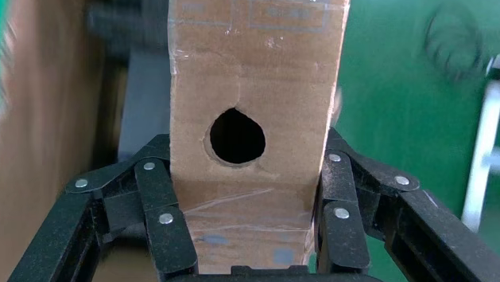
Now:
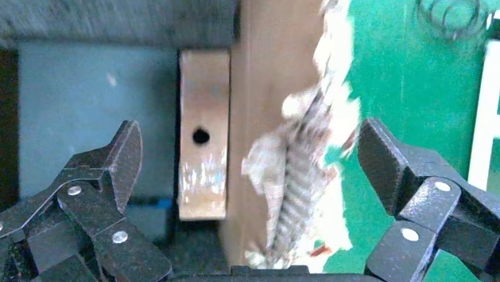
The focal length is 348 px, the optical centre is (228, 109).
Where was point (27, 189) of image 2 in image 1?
[124, 150]
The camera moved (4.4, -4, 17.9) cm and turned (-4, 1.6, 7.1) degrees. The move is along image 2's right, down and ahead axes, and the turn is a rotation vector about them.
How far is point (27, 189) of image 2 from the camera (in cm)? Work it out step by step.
Match in image 1: (124, 150)
Lens distortion: small
Corrected for the turn = (124, 150) rotated by (4, -1.6, -7.1) degrees = (119, 139)
Shift in x = 119 - 27 = 92 px
Pixels from centre = 119 - 228 = -109 px
Depth = (focal length × move right - pixels from centre × move ahead) / shift = (348 × 4.4 - (-109) × 17.9) / 92 = (1531.2 - (-1951.1)) / 92 = 3482.3 / 92 = 37.9 cm
